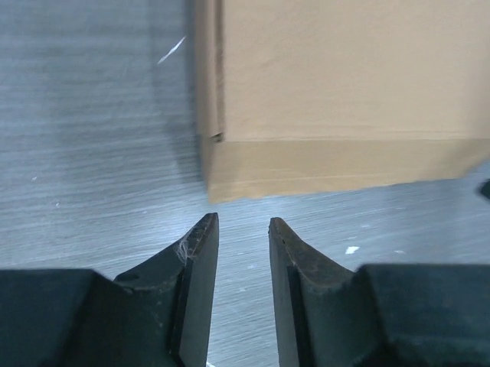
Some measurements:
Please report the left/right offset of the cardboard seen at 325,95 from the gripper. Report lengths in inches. Just about 2.1 inches right.
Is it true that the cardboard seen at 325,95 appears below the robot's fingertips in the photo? No.
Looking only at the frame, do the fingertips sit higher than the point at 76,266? Yes.
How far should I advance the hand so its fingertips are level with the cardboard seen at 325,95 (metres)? 0.080 metres from the fingertips.
